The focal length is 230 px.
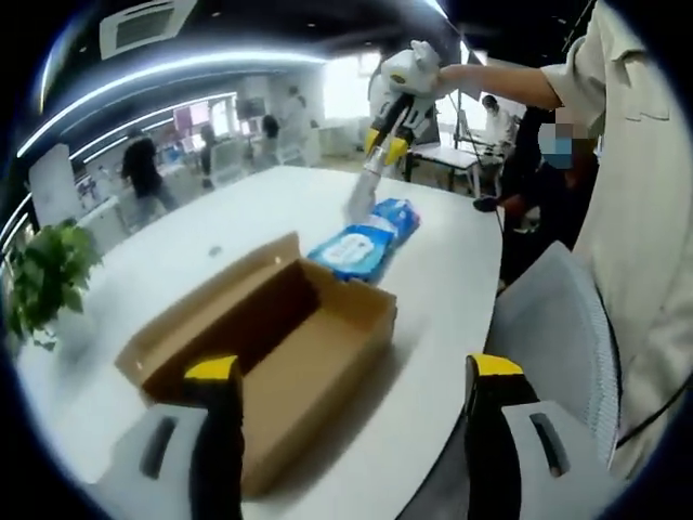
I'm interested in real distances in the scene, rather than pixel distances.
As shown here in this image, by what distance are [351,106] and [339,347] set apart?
548.0 cm

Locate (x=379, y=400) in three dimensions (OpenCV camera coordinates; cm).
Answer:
(2.9, 16.9, 23.3)

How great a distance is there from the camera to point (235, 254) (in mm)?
489

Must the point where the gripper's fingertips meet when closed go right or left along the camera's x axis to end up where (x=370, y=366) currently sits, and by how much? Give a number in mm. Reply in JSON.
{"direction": "right", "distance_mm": 23}

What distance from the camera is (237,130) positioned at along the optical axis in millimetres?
2894

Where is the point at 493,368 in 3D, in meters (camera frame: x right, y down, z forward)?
(0.065, 0.052, 0.084)

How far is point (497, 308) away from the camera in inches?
13.71

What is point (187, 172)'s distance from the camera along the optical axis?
217.6 centimetres

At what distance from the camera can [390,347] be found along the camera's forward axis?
0.971ft

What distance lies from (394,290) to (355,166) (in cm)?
395.9

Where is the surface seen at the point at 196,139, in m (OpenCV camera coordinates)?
(-2.220, -1.666, 2.317)

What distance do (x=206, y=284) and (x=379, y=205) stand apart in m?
0.414

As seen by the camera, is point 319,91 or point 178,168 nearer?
point 178,168

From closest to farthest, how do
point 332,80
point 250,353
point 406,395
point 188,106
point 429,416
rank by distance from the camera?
point 429,416 < point 406,395 < point 250,353 < point 188,106 < point 332,80

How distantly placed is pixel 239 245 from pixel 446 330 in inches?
19.43

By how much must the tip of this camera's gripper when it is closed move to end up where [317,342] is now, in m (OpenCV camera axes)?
(-0.049, 0.068, 0.177)

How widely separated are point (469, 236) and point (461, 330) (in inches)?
11.87

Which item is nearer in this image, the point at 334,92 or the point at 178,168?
the point at 178,168

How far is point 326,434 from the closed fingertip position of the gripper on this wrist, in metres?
0.166

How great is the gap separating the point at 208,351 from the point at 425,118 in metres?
0.425

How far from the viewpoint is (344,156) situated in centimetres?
466.5

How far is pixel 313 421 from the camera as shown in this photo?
16.6 cm

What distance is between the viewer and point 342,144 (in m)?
4.547

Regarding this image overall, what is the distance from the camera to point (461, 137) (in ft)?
4.946

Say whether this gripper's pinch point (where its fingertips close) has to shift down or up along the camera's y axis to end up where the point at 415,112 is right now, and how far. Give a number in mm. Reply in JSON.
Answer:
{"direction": "up", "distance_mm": 268}

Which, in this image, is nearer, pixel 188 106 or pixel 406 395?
pixel 406 395

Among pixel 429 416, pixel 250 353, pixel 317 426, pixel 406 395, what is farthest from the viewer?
pixel 250 353
